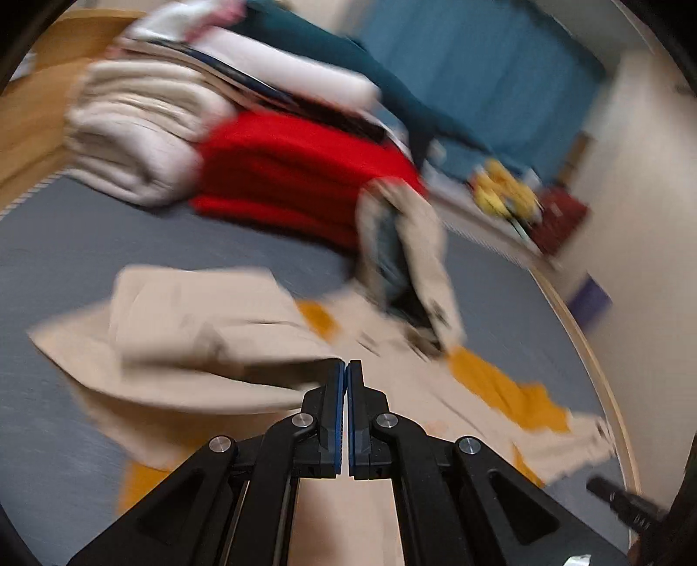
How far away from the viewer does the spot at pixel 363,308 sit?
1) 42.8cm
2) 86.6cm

1)

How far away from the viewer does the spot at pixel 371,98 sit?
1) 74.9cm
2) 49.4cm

2)

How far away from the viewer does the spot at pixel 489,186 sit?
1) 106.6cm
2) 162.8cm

1)

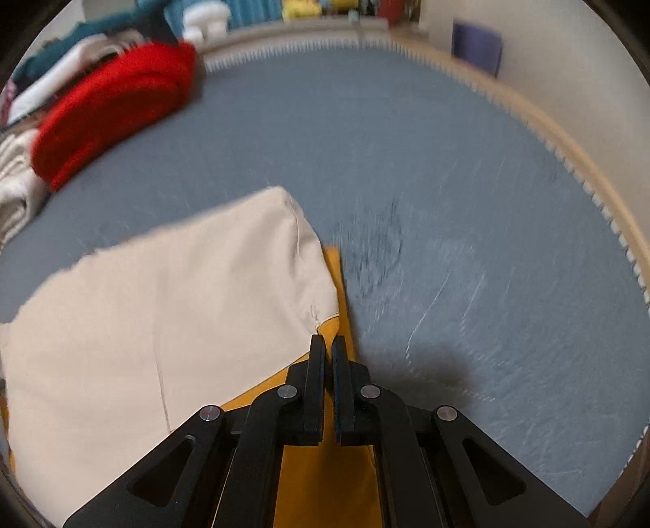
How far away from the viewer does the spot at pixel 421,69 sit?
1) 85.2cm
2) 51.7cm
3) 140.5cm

2)

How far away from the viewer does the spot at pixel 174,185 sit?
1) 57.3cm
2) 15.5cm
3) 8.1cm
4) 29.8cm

4)

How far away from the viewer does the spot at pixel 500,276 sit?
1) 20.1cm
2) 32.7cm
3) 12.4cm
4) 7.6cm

1)

